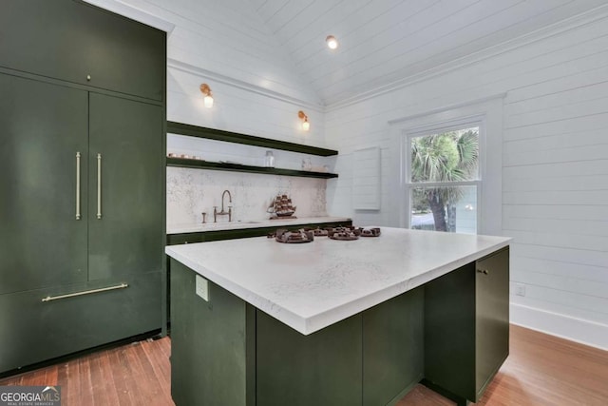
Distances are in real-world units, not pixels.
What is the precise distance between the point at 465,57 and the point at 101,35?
135 inches

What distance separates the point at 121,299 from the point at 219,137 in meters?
1.94

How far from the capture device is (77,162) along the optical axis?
79.3 inches

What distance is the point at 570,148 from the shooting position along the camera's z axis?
7.89ft

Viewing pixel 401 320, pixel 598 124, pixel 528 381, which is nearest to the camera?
pixel 401 320

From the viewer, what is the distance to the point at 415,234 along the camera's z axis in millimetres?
2086

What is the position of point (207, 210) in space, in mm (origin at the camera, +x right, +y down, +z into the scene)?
(-1144, 90, 3279)

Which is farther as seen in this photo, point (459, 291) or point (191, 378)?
point (459, 291)

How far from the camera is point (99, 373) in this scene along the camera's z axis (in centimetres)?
192

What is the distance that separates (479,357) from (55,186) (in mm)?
2906

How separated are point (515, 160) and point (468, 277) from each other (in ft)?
6.16

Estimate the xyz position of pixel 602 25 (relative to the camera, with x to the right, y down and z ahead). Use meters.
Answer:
(2.43, -1.44, 2.25)

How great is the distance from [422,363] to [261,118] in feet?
10.9

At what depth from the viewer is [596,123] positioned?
229 cm

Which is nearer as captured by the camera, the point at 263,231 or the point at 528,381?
the point at 528,381

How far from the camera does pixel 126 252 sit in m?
2.24

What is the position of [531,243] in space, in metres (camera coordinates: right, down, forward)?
(2.17, 0.39, 2.63)

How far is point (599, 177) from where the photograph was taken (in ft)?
7.45

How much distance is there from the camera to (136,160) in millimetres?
2273

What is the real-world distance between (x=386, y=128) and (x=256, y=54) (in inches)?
80.2

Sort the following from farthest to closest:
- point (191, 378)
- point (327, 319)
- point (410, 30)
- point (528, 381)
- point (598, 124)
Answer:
point (410, 30)
point (598, 124)
point (528, 381)
point (191, 378)
point (327, 319)

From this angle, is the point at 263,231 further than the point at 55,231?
Yes

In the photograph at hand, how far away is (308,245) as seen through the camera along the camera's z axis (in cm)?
157
